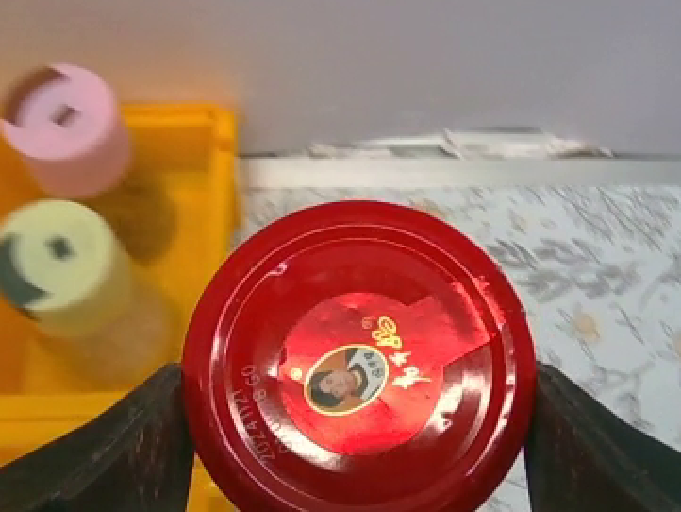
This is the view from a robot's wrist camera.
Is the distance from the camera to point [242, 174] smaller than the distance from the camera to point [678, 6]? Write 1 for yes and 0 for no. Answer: 0
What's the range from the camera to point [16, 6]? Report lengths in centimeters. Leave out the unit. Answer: 34.9
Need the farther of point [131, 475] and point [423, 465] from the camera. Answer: point [423, 465]
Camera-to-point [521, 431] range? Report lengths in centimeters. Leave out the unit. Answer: 13.0
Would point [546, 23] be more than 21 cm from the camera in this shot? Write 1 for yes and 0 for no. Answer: 1
